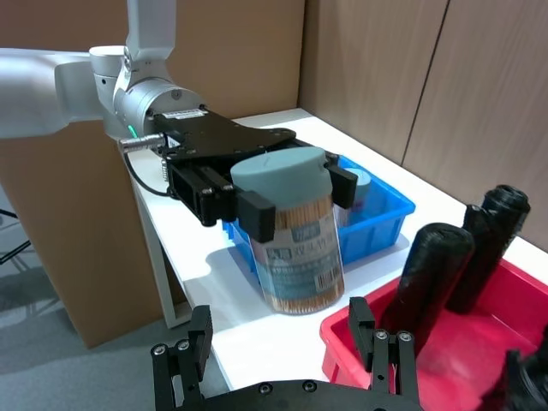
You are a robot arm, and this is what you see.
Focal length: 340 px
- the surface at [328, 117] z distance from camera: 86.9 centimeters
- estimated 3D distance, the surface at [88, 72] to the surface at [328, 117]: 63.9 centimeters
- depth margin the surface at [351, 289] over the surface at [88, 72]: 10.4 centimeters
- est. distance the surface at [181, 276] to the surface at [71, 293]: 62.4 centimeters
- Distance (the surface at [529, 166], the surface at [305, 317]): 40.5 centimeters
